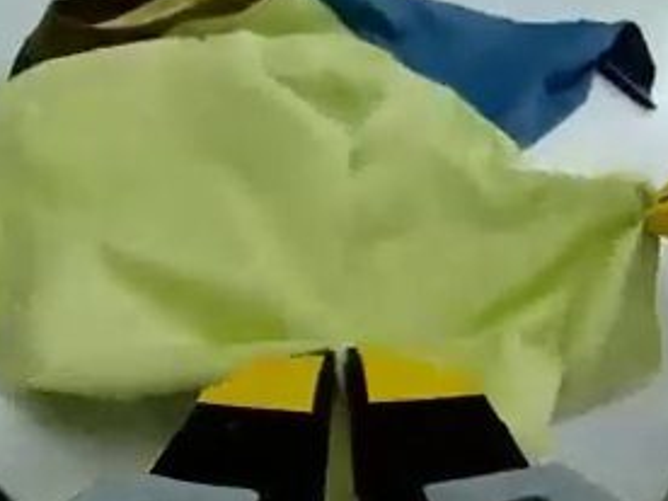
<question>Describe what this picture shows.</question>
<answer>A gripper with black and yellow jaws is at the edge of a crumpled light green cloth on a white surface, with blue and dark brownish fabric behind it and something yellow at the cloth's right edge.</answer>
<question>Could you estimate how far point <412, 8> is from the camera, in cm?</question>
<answer>Roughly 32.0 cm</answer>
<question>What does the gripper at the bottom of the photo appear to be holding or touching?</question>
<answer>Light green fabric</answer>
<question>Kindly provide the distance between point <15, 102> and the garment located at <279, 206>. Use cm.</question>
<answer>Roughly 12.3 cm</answer>
<question>what depth is the garment located at <279, 206> at
Use cm.</question>
<answer>Roughly 22.2 cm</answer>
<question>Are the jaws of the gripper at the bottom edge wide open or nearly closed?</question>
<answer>Nearly closed</answer>
